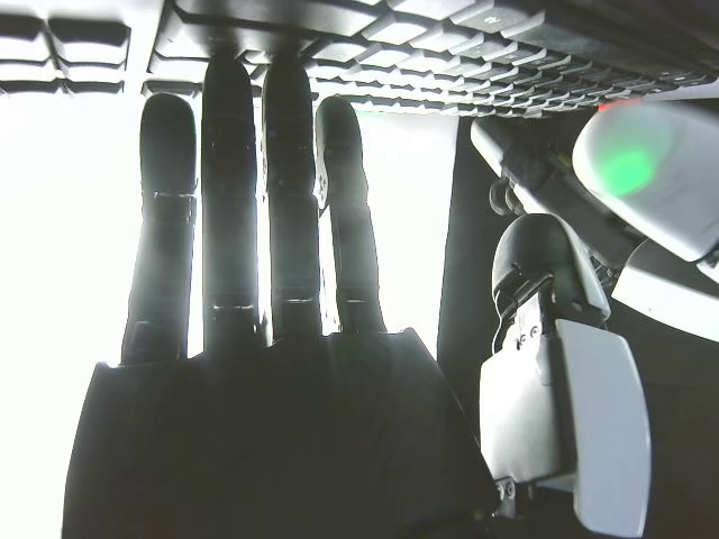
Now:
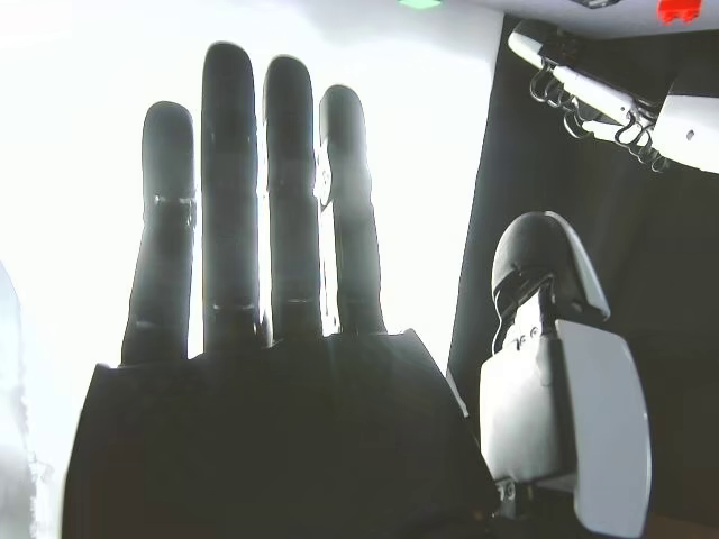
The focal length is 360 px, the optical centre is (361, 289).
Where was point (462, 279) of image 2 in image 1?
[439, 350]
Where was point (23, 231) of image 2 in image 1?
out of view
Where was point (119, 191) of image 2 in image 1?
[80, 310]
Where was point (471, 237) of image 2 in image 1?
[445, 310]
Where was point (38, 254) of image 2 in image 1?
[3, 375]
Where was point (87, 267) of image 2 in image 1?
[51, 384]
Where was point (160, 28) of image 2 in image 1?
[111, 158]
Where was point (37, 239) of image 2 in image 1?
[2, 362]
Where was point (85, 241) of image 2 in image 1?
[49, 360]
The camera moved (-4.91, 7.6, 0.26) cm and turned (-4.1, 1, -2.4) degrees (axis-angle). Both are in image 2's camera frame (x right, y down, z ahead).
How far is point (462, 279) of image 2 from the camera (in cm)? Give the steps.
Same point in image 1: (439, 350)
Lens distortion: small
Without the rotation = (439, 350) rotated by (4.1, -1, 2.4) degrees = (430, 327)
Disparity in y = 327 - 279 = 48 px
Pixels from centre = 327 - 289 = 38 px
Depth = (focal length * move down - pixels from centre * move ahead) / disparity = (360 * 7.6 - 38 * 0.26) / 48 = (2736 - 9.88) / 48 = 2726.12 / 48 = 56.8 cm
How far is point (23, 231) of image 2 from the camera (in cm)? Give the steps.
Same point in image 1: out of view, so can't triangulate
Estimated depth ≈ 29.8 cm
